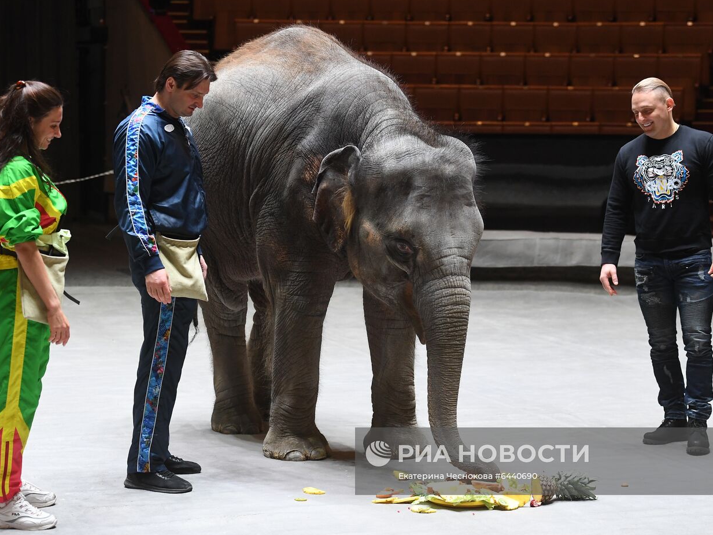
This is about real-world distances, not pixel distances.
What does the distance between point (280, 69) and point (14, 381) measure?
2.12 meters

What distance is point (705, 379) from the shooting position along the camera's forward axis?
17.3 feet

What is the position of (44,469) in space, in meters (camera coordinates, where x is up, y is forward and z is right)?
(-0.83, 4.75, -1.28)

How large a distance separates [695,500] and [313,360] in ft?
5.49

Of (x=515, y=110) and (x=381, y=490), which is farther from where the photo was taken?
(x=515, y=110)

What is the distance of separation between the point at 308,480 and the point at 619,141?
8881 mm

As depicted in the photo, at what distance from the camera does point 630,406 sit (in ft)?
20.3

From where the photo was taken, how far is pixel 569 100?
1379 centimetres

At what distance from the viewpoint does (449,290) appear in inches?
168

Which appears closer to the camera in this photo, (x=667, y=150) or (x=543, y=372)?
(x=667, y=150)

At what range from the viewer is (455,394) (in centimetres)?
424

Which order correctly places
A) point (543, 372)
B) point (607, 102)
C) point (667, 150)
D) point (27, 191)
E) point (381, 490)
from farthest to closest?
point (607, 102) → point (543, 372) → point (667, 150) → point (381, 490) → point (27, 191)

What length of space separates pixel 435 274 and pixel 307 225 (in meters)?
0.79

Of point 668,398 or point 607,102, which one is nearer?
point 668,398

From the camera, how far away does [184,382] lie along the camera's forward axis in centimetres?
688

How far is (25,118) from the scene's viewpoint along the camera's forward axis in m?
3.82

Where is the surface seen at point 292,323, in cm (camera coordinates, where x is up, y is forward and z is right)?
(-24, 494, -27)

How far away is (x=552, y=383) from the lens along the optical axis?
6796mm

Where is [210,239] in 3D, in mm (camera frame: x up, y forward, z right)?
(136, 5547, -701)

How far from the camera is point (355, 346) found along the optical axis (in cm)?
806

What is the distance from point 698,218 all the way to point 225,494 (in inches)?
97.1

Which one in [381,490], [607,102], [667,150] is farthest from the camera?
[607,102]

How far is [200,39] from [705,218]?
12201mm
